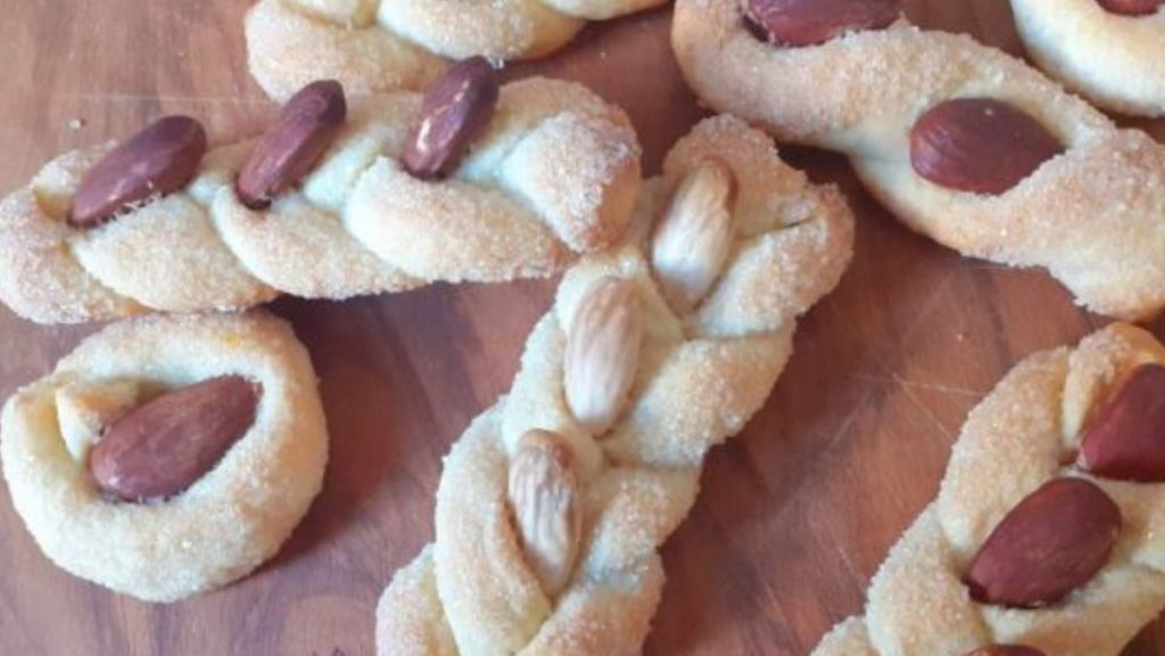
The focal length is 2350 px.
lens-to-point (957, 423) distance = 33.0 centimetres.
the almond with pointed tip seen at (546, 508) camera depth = 30.8 centimetres.
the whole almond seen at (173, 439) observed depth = 32.2 centimetres.
